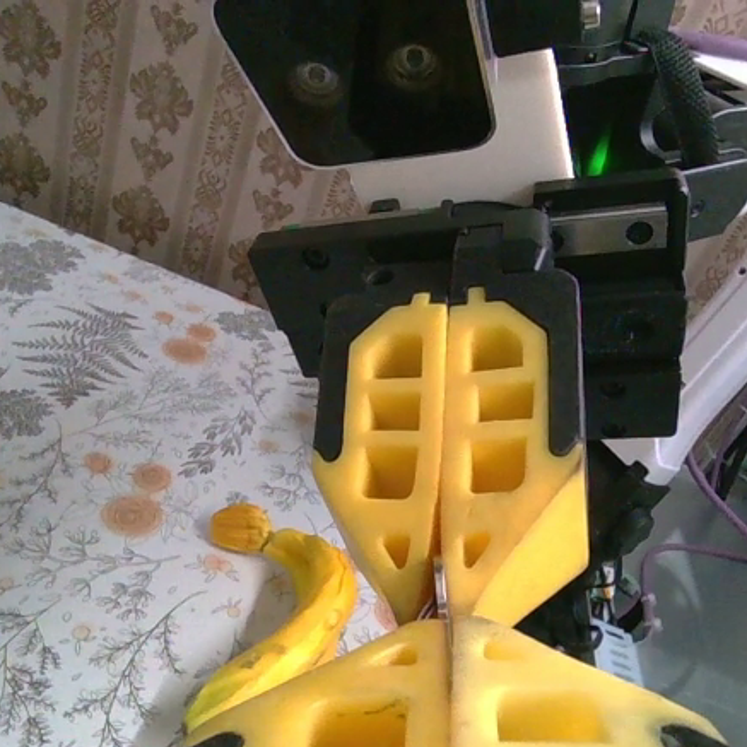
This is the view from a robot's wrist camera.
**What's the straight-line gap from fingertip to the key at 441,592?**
18 mm.

